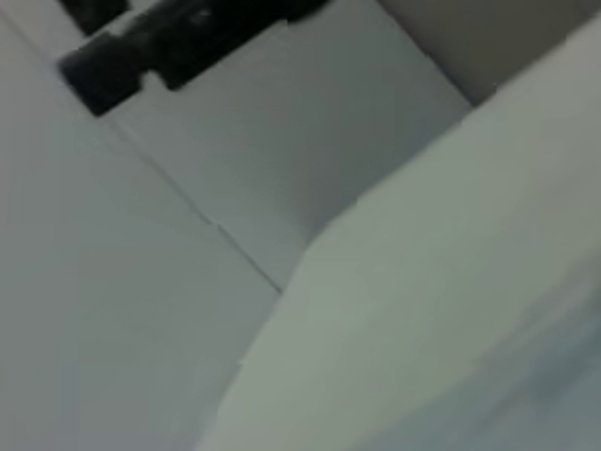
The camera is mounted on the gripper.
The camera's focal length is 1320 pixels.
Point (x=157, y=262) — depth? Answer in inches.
30.7
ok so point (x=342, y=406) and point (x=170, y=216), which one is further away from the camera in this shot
point (x=170, y=216)
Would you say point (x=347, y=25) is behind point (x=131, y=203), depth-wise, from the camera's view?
yep
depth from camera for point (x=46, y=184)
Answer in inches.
29.8
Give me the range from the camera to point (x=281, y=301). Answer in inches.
32.7
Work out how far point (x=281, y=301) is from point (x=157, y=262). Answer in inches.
3.6
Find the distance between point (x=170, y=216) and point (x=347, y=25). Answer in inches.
11.6
